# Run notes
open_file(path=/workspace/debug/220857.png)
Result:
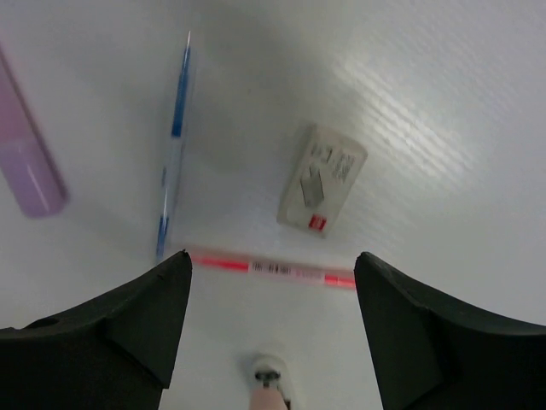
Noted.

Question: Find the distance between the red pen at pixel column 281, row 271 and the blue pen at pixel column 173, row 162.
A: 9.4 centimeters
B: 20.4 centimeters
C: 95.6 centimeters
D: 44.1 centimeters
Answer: A

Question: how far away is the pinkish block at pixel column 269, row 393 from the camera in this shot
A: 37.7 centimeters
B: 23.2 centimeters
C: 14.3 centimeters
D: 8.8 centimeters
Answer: B

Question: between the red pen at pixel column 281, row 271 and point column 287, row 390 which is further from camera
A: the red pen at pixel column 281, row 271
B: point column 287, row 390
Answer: B

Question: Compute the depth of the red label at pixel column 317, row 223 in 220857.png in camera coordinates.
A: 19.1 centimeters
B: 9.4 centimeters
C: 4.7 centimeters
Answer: A

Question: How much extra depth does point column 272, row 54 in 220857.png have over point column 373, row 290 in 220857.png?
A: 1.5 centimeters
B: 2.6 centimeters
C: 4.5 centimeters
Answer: C

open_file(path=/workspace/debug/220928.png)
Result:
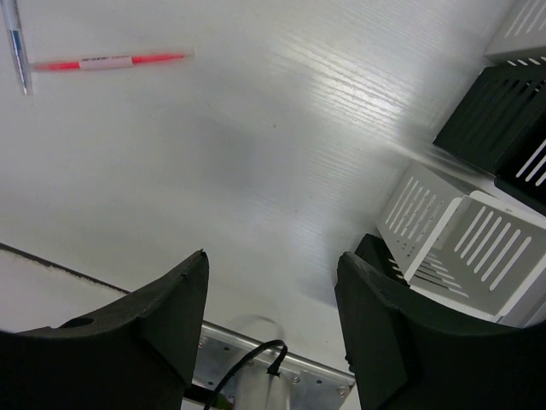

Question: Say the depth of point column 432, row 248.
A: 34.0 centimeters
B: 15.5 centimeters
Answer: A

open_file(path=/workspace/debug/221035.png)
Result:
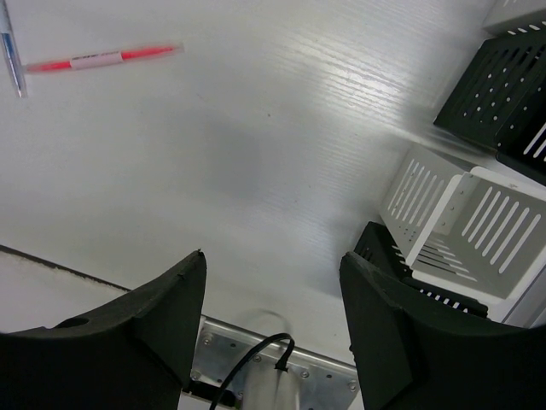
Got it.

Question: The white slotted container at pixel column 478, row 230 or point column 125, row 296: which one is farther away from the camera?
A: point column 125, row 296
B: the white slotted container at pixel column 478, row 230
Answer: B

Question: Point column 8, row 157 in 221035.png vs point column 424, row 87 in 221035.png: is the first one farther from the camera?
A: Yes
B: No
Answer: A

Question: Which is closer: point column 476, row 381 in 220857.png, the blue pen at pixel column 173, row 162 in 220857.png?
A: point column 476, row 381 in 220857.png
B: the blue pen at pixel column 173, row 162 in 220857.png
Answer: A

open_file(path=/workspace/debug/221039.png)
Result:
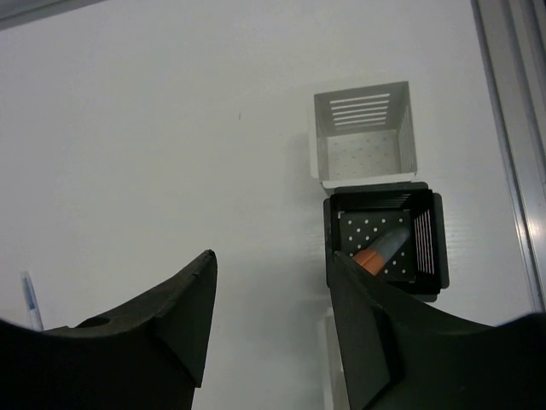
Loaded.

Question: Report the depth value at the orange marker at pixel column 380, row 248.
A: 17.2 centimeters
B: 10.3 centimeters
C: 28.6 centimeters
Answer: C

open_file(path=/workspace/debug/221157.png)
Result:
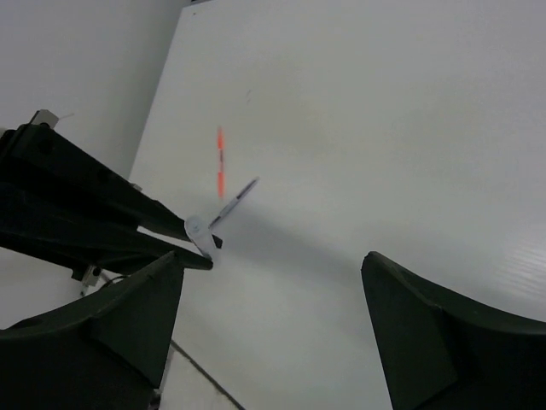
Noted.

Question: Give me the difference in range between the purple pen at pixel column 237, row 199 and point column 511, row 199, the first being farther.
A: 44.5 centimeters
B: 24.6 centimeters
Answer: B

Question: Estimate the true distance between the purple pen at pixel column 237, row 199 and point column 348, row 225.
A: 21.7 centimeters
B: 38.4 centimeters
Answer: A

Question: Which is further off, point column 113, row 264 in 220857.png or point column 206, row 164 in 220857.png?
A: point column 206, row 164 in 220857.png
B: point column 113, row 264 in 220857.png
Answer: B

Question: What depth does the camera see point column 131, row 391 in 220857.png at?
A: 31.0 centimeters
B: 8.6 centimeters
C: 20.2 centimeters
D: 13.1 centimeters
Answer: B

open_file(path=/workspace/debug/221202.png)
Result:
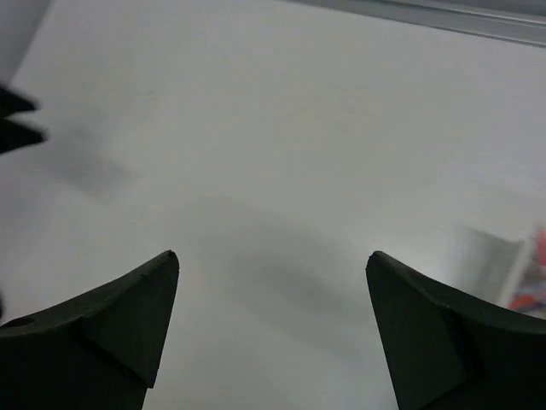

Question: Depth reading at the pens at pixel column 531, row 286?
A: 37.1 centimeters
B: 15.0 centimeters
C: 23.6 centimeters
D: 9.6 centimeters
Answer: A

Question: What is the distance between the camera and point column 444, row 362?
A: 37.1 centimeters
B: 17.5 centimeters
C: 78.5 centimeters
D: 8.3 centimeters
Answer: D

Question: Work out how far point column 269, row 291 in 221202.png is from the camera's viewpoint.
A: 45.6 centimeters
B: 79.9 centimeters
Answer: A

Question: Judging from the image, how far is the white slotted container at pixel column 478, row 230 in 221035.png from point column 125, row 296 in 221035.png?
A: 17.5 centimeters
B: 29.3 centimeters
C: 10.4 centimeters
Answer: B

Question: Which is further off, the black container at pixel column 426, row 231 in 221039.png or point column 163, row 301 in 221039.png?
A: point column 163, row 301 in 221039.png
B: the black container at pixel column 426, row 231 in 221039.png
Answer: B

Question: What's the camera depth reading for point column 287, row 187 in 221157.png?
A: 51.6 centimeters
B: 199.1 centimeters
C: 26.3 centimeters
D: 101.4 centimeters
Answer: A

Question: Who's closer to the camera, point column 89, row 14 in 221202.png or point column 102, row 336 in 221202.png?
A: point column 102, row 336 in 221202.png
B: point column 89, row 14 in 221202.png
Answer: A

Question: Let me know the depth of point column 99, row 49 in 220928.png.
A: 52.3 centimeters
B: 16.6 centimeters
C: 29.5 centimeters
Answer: C

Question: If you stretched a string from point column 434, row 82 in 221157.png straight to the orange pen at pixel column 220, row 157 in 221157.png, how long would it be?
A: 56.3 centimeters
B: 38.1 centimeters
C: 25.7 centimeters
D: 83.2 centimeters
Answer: B

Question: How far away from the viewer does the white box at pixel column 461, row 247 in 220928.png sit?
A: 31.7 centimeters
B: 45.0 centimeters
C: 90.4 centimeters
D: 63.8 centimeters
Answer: A

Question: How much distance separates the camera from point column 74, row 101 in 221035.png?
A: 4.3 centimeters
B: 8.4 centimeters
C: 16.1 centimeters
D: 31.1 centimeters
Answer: D

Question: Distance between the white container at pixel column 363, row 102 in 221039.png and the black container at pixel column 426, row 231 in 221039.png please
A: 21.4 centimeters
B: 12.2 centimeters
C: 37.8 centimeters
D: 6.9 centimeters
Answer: B

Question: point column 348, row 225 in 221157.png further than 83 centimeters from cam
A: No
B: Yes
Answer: A

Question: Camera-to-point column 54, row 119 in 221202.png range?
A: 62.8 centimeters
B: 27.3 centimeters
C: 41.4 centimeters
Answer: A

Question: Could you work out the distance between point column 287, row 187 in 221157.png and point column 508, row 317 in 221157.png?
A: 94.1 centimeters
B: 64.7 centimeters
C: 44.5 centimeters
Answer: C

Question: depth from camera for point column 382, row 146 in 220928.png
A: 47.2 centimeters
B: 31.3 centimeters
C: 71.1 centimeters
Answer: B

